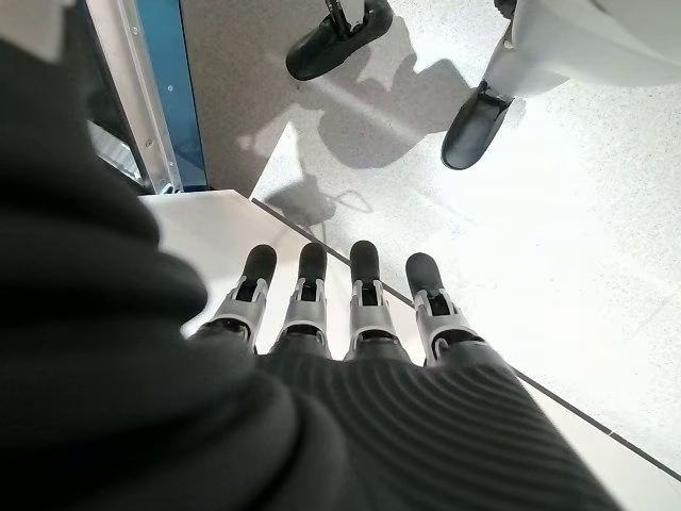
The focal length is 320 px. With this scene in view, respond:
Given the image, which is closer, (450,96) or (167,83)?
(167,83)

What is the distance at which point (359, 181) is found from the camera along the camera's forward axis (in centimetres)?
58.5

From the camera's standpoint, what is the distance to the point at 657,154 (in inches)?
18.10

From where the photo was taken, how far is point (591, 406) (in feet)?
1.847

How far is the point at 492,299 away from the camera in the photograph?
570mm

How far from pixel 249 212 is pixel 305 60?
0.268 m

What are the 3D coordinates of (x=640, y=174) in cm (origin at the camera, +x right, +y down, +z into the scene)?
(49.4, -12.6, 47.2)

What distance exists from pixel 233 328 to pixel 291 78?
1.934 feet

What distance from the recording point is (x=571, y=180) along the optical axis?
0.497 meters

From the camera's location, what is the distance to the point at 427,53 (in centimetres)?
50.9

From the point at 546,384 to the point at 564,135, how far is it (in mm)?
429

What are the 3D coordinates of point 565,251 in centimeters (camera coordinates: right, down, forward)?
(41.6, -1.0, 52.4)

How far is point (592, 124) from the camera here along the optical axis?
1.554 feet

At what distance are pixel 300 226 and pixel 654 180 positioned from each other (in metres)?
0.565

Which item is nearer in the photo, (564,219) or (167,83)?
(167,83)

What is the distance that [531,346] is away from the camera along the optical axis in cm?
56.9

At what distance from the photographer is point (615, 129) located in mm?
467

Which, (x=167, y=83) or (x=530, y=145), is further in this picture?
(x=530, y=145)

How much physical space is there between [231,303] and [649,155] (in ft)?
2.169

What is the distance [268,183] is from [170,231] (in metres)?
0.312

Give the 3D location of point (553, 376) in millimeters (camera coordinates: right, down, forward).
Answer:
(432, 213, 569)
